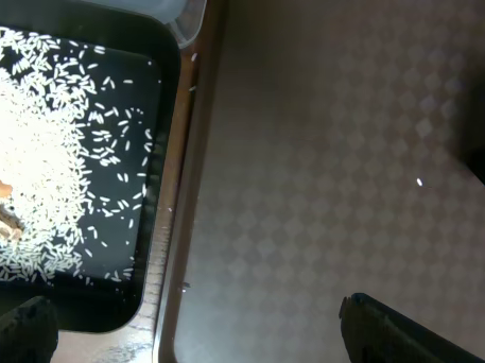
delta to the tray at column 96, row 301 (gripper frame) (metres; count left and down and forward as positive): [+0.069, +0.100, +0.108]
